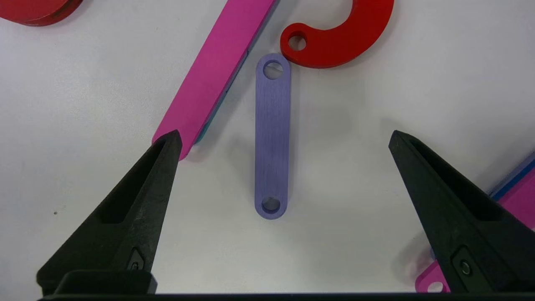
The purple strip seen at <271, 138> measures 19 millimeters across.
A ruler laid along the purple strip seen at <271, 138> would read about 89 millimeters.
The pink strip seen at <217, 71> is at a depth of 137 millimeters.
